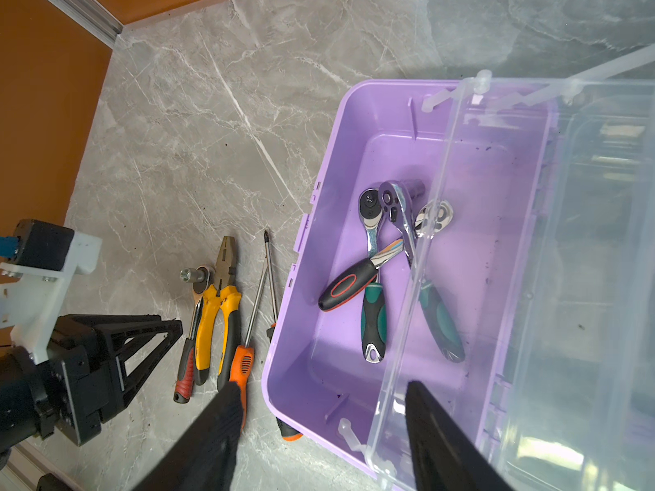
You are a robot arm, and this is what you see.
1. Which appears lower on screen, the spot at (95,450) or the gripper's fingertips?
the spot at (95,450)
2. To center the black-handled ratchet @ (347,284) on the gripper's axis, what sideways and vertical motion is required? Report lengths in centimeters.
right 2.6 cm; down 6.4 cm
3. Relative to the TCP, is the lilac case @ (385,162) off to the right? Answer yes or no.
yes
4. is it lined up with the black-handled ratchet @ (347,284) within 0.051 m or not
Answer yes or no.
no
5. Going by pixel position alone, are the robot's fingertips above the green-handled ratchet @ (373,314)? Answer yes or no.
no
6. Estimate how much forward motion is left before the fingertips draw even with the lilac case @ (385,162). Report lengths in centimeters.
23.0 cm
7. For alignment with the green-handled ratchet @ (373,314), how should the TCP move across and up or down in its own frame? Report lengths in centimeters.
right 4.8 cm; down 8.3 cm
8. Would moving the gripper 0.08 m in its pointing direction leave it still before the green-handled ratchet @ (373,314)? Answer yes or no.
yes
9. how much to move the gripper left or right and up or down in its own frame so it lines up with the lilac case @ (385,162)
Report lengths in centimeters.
right 7.0 cm; up 2.4 cm
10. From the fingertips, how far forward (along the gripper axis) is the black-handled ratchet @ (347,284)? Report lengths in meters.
0.148 m
